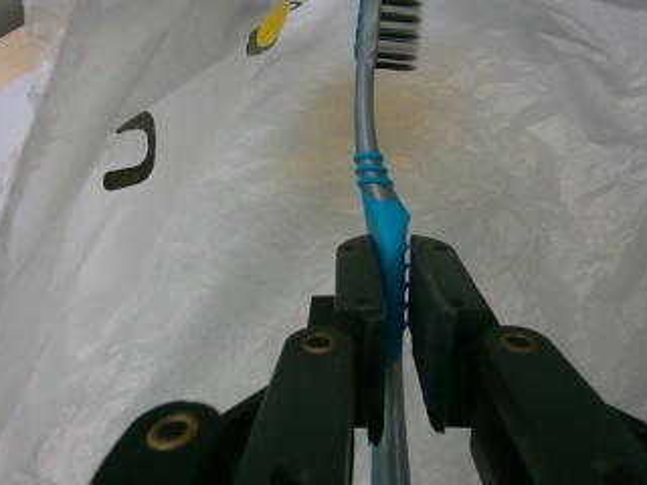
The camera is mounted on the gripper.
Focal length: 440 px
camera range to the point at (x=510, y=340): 6.9 centimeters.
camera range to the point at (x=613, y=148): 20.3 centimeters.
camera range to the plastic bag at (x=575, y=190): 20.1 centimeters.
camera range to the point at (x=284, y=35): 28.7 centimeters.
